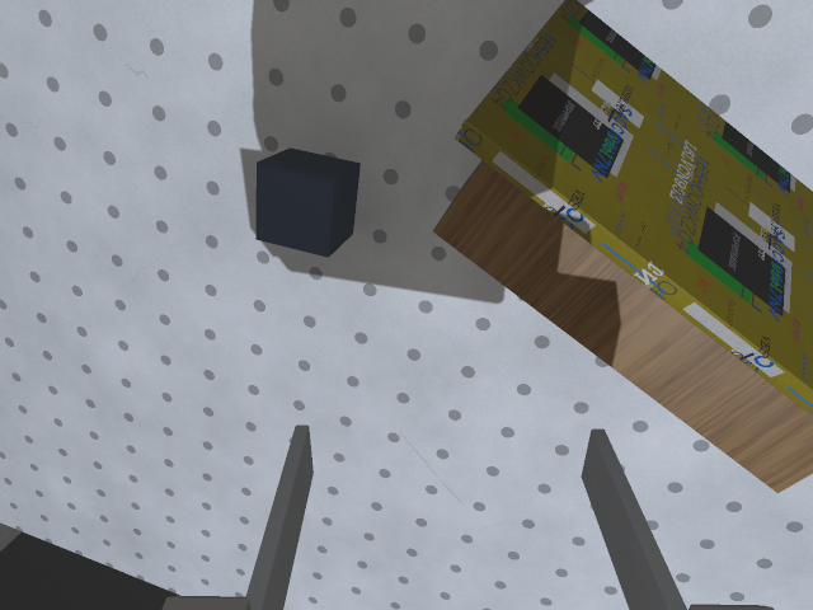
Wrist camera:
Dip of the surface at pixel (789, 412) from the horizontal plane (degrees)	0°
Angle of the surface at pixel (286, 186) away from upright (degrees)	90°
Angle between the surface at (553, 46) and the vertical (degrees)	23°
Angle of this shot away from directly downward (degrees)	30°
